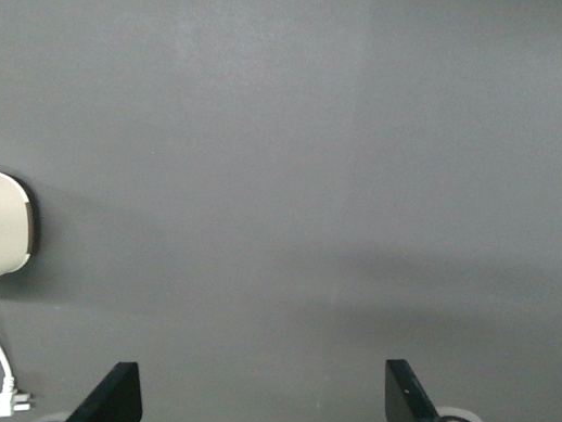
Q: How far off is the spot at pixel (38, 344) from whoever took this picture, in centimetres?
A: Approx. 59.6cm.
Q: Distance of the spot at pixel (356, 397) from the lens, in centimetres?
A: Approx. 56.3cm.
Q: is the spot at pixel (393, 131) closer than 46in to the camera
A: Yep.
